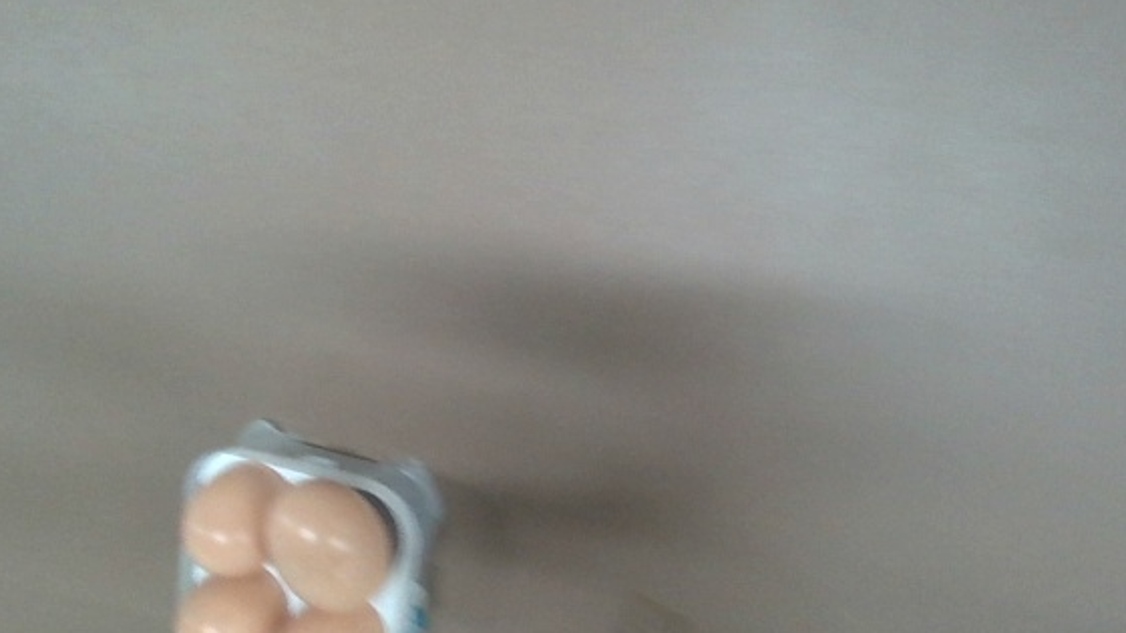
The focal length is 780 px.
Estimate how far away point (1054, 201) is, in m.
0.265
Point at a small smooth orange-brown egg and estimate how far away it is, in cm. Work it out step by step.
Location: (326, 535)
Edge pixels: (278, 494), (375, 591)
Size in the image = √((375 - 278)² + (591 - 494)²) = 137 px
Real size ≈ 5.2 cm
Depth = focal length · real size / size in the image = 780 · 5.2 / 137 = 29.6 cm
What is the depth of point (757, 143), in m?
0.283
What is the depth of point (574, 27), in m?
0.290
